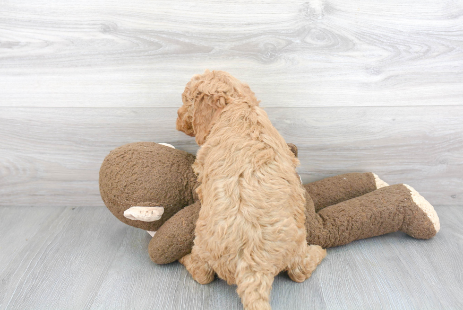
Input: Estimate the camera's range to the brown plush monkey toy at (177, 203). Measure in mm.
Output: 621 mm from the camera.
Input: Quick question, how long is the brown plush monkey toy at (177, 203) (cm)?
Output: Roughly 56.0 cm.
